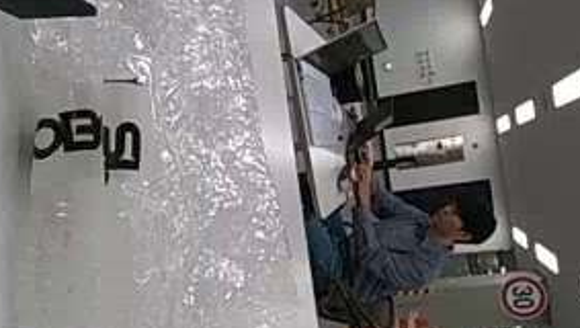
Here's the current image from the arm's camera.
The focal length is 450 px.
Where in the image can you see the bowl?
Bowl not visible
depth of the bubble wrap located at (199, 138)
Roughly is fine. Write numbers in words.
Thirty-two centimetres
